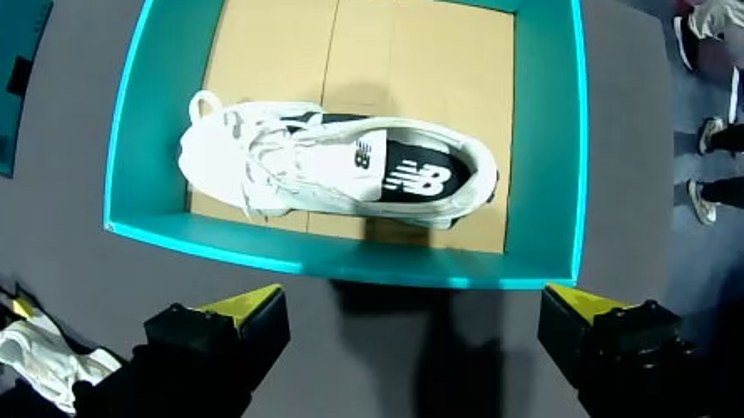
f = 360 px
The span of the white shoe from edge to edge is 73 mm.
